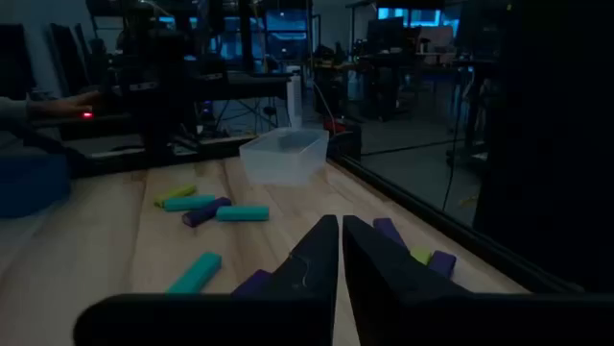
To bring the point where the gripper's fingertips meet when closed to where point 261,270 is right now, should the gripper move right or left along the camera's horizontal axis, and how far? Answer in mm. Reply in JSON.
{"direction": "left", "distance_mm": 62}

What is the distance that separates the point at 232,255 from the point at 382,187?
283mm

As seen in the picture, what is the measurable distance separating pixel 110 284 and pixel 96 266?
1.78 inches

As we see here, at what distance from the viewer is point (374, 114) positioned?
4814mm

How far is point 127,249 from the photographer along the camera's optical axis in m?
0.398

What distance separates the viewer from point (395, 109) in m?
4.682

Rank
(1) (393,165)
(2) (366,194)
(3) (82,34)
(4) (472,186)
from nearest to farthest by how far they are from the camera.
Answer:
(2) (366,194), (4) (472,186), (1) (393,165), (3) (82,34)

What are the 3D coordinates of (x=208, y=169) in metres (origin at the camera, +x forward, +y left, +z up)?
(0.671, 0.217, 0.013)

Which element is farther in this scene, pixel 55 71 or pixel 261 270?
pixel 55 71

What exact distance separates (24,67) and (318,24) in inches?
163.20

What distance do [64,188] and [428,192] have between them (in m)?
2.357

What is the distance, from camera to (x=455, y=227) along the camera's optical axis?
1.333 ft

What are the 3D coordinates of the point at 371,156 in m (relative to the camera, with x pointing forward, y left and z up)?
(3.325, -0.672, 0.209)

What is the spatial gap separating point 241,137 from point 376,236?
2.663ft

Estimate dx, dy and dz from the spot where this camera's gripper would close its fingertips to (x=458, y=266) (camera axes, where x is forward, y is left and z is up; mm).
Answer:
(247, -162, -86)

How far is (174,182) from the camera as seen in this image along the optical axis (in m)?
0.611

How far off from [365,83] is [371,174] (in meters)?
4.473

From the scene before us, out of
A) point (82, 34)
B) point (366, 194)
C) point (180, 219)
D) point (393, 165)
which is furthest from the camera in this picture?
point (82, 34)

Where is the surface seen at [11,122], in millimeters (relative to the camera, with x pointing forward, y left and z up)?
(574, 555, 99)

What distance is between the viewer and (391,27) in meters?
4.600

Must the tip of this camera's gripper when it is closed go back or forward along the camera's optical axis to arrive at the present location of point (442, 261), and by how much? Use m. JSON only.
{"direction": "forward", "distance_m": 0.232}

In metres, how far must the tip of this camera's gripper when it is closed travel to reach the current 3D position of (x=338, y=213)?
0.371

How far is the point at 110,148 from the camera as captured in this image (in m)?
0.833

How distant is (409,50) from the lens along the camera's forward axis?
4.646m

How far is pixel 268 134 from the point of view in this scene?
698 mm

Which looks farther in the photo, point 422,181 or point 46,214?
point 422,181

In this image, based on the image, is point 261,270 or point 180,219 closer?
point 261,270
